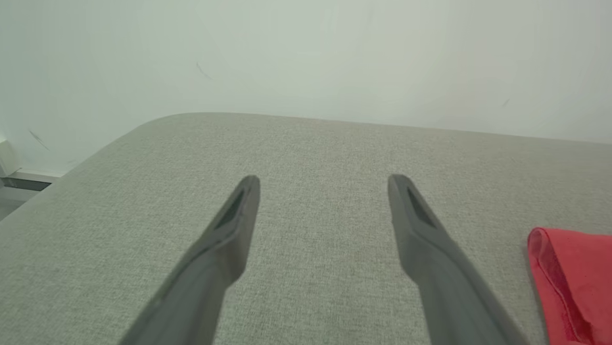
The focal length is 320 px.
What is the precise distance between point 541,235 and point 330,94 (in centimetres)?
47.1

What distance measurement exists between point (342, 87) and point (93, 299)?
524mm

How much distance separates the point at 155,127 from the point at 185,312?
1.491 feet

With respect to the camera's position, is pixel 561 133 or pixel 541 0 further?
pixel 561 133

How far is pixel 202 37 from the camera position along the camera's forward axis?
61.9cm

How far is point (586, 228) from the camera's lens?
25.4cm

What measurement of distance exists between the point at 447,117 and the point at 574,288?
47.3 centimetres

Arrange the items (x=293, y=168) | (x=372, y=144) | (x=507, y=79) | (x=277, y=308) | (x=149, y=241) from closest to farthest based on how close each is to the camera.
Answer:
(x=277, y=308) < (x=149, y=241) < (x=293, y=168) < (x=372, y=144) < (x=507, y=79)

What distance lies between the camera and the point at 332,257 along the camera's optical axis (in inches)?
9.28

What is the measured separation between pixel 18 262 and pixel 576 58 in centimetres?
79.4

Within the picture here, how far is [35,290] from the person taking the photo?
0.736 ft

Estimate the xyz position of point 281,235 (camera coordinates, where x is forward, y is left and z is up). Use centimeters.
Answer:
(25.5, 2.0, -5.0)

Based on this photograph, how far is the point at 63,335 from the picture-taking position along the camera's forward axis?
0.20 m

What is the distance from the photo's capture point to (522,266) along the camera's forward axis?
0.22m

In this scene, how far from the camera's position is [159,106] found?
2.309 ft

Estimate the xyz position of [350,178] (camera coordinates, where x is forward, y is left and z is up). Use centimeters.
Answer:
(31.8, -4.5, -0.6)

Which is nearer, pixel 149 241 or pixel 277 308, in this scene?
pixel 277 308

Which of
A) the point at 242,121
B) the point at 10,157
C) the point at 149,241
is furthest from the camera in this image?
the point at 10,157

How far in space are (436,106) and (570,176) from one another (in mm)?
315

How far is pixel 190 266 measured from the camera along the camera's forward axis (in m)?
0.07

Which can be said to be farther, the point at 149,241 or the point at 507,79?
the point at 507,79

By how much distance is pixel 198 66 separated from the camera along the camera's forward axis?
64.7 cm

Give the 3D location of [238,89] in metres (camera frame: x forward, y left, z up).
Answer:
(0.657, 0.136, 0.167)
